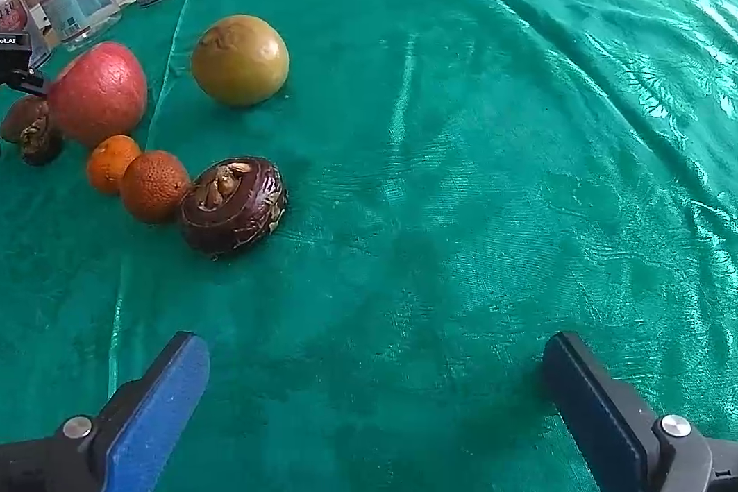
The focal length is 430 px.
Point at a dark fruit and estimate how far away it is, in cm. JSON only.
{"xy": [237, 200], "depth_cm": 15.0}
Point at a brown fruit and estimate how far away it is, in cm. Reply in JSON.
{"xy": [156, 182], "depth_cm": 16.6}
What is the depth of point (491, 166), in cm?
16.5
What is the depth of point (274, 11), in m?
0.31
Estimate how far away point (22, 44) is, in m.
0.20
